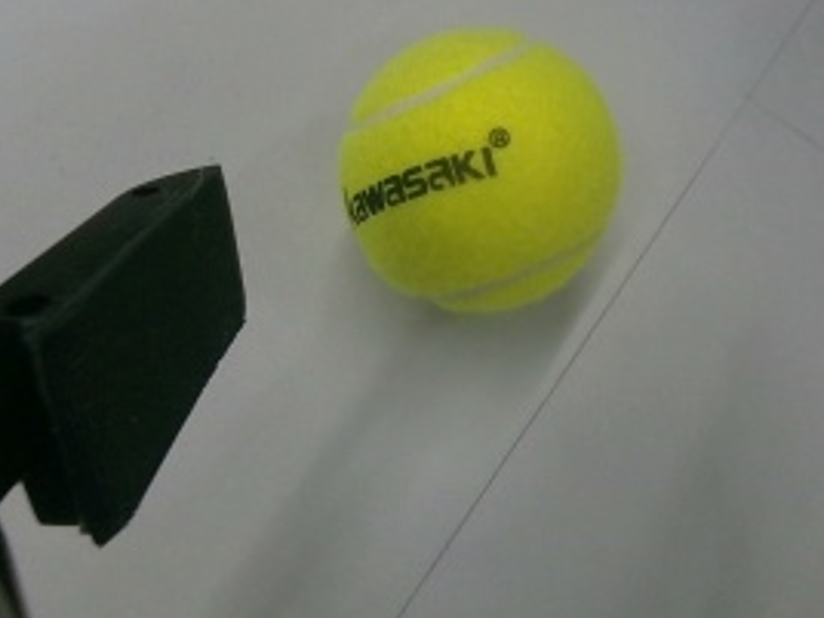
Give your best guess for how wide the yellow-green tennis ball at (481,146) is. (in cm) 6
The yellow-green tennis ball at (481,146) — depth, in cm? 13
